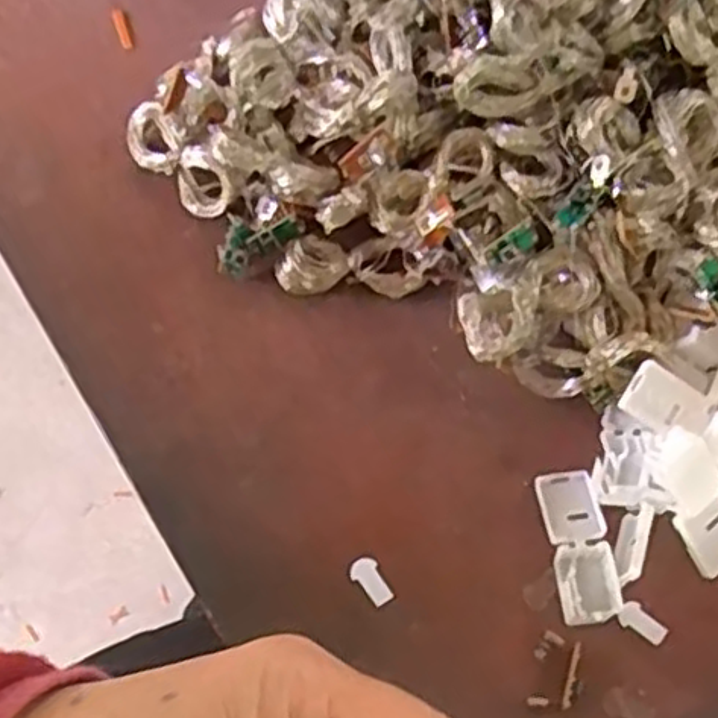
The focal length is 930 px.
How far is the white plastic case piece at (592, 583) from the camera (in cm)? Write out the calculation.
Edge pixels: (580, 543), (594, 625)
True size ≈ 2.8 cm
Apparent size = √((594 - 580)² + (625 - 543)²) = 83 px
Depth = focal length × true size / apparent size = 930 × 2.8 / 83 = 31.4 cm
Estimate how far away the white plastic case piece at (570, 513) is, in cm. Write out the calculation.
Edge pixels: (561, 472), (580, 544)
True size ≈ 2.6 cm
Apparent size = √((580 - 561)² + (544 - 472)²) = 74 px
Depth = focal length × true size / apparent size = 930 × 2.6 / 74 = 32.7 cm
